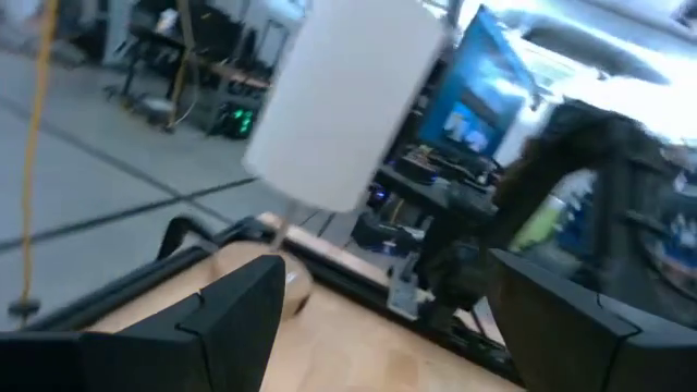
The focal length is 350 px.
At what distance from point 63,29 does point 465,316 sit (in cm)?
497.4

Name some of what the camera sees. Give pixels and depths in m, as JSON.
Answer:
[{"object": "white cylinder", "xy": [343, 103], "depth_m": 0.375}]

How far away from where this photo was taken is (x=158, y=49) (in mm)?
3714

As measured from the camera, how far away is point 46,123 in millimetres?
2595

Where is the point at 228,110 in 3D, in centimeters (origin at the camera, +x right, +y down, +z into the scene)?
(-143.1, -103.7, 408.1)

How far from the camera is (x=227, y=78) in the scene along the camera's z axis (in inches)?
154.61

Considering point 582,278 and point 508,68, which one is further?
point 508,68

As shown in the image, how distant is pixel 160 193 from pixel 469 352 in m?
2.358

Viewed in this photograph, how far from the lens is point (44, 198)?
1782 mm

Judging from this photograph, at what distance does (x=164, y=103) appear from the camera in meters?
3.654

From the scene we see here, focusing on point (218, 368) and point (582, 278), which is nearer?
point (218, 368)

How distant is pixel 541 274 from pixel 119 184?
2647 mm

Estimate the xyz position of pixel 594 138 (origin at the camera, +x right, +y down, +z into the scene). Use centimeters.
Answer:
(26.1, -6.6, 37.6)

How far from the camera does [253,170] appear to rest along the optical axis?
40.4 centimetres

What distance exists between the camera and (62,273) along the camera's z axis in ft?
4.576

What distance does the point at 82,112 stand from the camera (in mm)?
3098

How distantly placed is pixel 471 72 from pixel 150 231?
178.2 cm
